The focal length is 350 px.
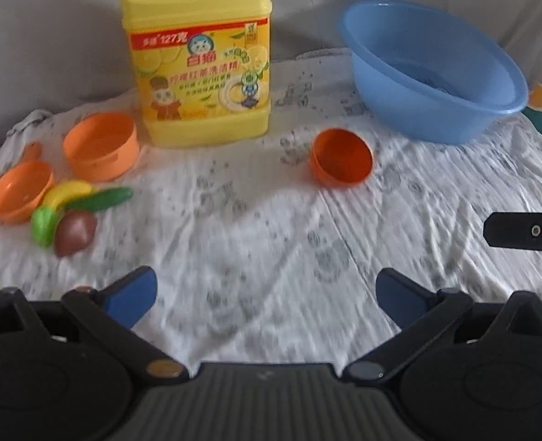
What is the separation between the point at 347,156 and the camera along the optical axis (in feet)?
1.140

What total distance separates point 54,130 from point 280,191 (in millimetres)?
330

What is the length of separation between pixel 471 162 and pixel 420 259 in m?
0.172

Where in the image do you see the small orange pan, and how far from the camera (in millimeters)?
(18, 187), 334 millimeters

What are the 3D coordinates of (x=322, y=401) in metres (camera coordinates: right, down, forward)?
(0.009, 0.033, 0.055)

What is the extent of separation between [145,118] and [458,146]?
0.384 m

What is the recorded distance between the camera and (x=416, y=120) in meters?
0.363

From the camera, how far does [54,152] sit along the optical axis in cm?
37.2

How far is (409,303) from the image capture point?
114mm

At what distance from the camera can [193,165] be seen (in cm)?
36.3

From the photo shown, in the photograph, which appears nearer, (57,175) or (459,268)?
(459,268)

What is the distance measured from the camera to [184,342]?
0.246 metres

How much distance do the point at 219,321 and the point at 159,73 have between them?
241mm

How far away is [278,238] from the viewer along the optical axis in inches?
12.19

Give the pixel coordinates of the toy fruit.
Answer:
(72, 213)

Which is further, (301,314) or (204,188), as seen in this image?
(204,188)

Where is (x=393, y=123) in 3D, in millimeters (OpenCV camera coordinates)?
(153, -118, 394)

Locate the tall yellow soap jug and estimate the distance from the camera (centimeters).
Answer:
(196,51), 29.7 centimeters

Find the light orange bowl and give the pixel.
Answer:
[102, 146]

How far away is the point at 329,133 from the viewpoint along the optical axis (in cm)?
33.9

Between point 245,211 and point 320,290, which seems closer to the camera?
point 320,290
